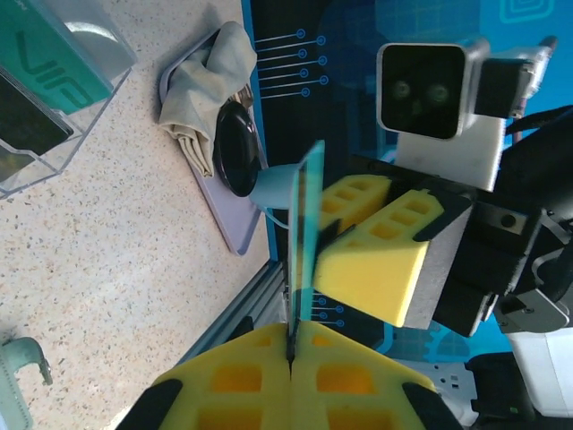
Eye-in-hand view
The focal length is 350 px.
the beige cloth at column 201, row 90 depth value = 409 millimetres
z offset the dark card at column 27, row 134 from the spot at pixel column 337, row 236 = 78 millimetres
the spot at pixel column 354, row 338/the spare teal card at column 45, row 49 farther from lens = the spot at pixel column 354, row 338
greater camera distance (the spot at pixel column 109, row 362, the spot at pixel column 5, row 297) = the spot at pixel column 109, row 362
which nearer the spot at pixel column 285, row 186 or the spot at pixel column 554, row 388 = the spot at pixel column 554, row 388
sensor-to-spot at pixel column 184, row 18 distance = 450 millimetres
